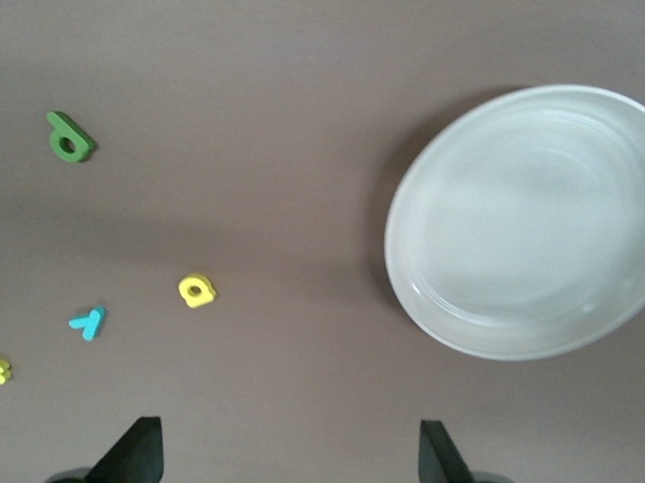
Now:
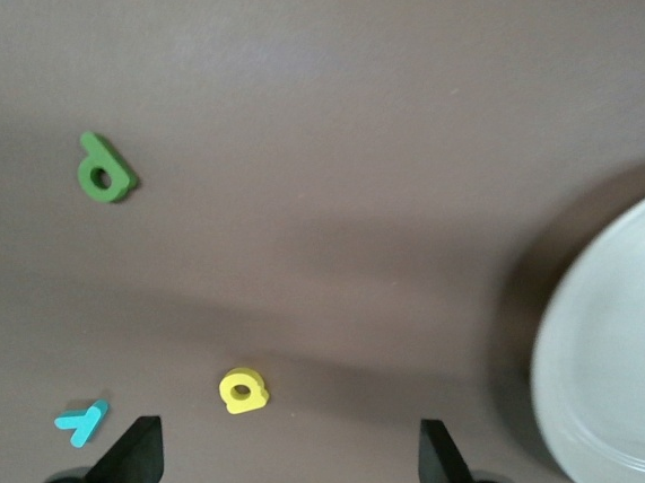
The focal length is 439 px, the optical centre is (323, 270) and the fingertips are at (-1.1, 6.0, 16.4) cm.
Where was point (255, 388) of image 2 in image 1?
[204, 288]
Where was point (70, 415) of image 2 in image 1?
[79, 318]
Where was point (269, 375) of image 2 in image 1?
[213, 275]
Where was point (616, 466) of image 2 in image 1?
[445, 313]
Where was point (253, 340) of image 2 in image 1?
[198, 251]
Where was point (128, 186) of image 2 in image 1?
[88, 149]
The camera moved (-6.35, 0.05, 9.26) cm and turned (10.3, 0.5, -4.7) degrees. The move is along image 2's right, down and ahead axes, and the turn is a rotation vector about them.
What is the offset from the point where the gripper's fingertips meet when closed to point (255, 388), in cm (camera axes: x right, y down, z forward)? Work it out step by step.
Same point in image 1: (204, 288)
Lens distortion: small
With the camera's turn undone = (204, 288) rotated by (-10.3, -0.5, 4.7) degrees = (193, 358)
Disparity in x = 193 − 255 = -62 px
Pixels from centre = 193 − 323 = -130 px
Depth = (focal length × move right − pixels from centre × move ahead) / disparity = (439 × (-6.35) − (-130) × 9.26) / (-62) = (-2787.65 − (-1203.8)) / (-62) = -1583.85 / (-62) = 25.5 cm
Right of the camera = (x − centre x) × depth / focal length = (255 − 323) × 25.5 / 439 = -3.9 cm
Down from the camera = (y − centre y) × depth / focal length = (388 − 270) × 25.5 / 439 = 6.9 cm
Offset = (right, down, depth) − fingertips = (-3.9, 6.9, 25.5) − (-1.1, 6.0, 16.4) = (-2.8, 0.9, 9.1) cm
If I closed now, would that point be between the fingertips? no
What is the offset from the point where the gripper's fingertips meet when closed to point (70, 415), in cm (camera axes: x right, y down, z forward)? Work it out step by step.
Same point in image 1: (79, 318)
Lens distortion: small
With the camera's turn undone = (79, 318) rotated by (-10.3, -0.5, 4.7) degrees = (59, 379)
Disparity in y = 379 − 415 = -36 px
Pixels from centre = 379 − 270 = 109 px
Depth = (focal length × move down − pixels from centre × move ahead) / disparity = (439 × 0.05 − 109 × 9.26) / (-36) = (21.95 − 1009.34) / (-36) = -987.39 / (-36) = 27.4 cm
Right of the camera ≈ -16.0 cm
Down from the camera ≈ 9.2 cm
Offset = (right, down, depth) − fingertips = (-16.0, 9.2, 27.4) − (-1.1, 6.0, 16.4) = (-14.9, 3.2, 11.0) cm
If I closed now, would that point be between the fingertips? no
